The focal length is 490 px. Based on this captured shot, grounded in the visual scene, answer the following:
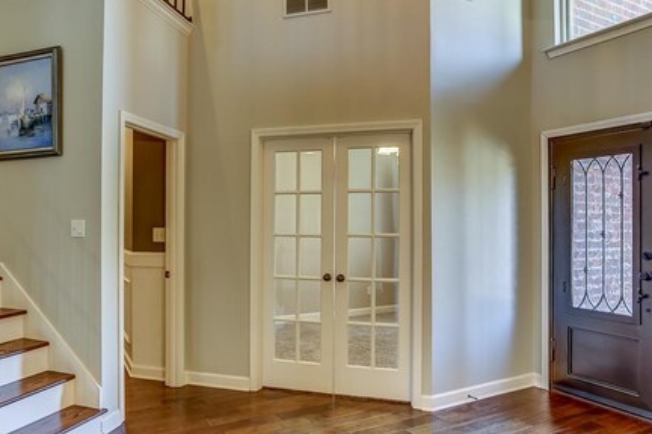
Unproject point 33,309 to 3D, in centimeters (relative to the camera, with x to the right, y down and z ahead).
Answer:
(-191, 61, 311)

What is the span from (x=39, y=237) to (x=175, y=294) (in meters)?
1.09

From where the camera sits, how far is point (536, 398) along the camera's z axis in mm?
3769

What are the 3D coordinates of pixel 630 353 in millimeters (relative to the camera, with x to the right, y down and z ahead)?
(2084, 942, 3510)

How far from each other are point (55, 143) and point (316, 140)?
1.80 m

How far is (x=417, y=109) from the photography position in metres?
3.59

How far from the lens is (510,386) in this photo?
3.93 meters

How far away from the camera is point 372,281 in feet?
12.1

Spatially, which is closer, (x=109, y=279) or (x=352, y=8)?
(x=109, y=279)

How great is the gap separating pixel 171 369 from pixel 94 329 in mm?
1037

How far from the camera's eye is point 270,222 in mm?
3831

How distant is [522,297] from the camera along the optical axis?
402cm

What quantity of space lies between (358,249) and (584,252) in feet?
5.48

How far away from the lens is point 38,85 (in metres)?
3.15

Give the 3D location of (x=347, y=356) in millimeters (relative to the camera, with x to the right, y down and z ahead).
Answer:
(160, 1051, 3711)

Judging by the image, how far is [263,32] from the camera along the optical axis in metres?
3.83

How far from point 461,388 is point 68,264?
287cm

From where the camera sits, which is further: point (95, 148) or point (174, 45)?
point (174, 45)

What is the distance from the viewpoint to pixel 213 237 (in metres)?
3.86

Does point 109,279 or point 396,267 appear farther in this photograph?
point 396,267

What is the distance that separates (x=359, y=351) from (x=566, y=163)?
2122mm
